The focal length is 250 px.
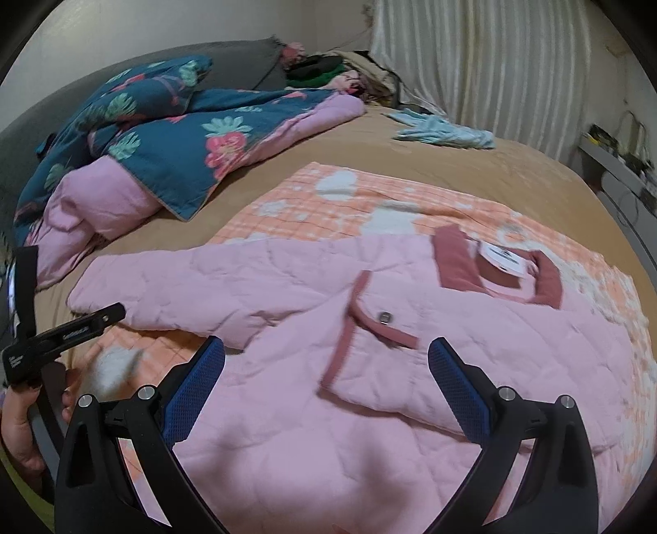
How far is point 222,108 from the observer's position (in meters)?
0.70

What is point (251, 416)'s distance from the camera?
0.605 ft

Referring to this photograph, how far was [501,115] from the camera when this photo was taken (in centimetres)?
161.4

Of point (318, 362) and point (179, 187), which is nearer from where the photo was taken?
point (318, 362)

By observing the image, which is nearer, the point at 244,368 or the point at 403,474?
the point at 403,474

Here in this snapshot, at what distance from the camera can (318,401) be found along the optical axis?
0.656 ft

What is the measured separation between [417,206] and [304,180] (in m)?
0.26

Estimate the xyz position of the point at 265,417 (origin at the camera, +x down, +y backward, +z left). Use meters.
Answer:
(0.127, -0.186, 0.052)

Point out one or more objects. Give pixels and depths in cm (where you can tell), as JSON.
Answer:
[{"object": "snap button", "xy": [385, 316], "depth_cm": 23.5}, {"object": "orange checked blanket", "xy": [370, 197], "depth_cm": 49.5}, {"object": "light blue garment", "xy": [444, 134], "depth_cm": 79.0}, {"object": "curtain", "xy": [493, 62]}, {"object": "pink quilted jacket", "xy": [472, 362]}]

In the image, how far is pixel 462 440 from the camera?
0.16 metres

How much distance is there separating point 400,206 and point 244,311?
1.149 ft

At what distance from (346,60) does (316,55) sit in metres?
0.25

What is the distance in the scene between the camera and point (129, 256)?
0.37 meters

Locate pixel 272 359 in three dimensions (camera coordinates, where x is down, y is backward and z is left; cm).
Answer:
(8.5, -22.6, 5.1)

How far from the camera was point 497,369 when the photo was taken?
18.0 centimetres

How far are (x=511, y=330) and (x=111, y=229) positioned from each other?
760 millimetres

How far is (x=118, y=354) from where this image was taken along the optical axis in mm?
246

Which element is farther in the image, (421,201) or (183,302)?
(421,201)
